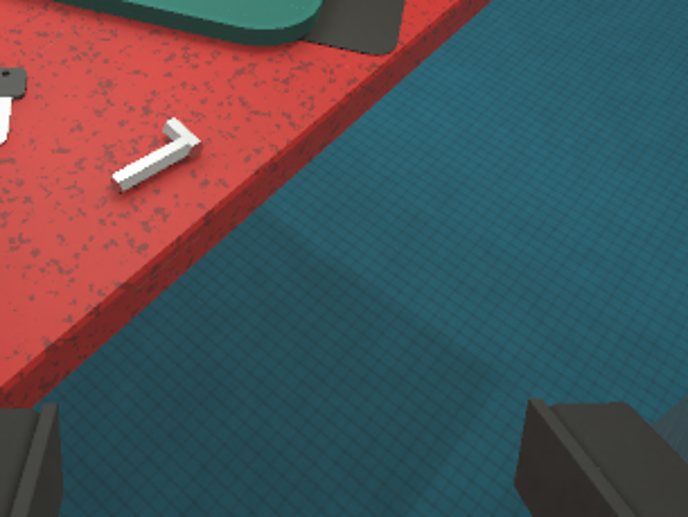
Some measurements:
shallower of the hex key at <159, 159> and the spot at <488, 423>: The hex key at <159, 159>.
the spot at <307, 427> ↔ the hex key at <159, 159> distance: 1.0 m.
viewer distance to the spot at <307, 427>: 1.2 m.
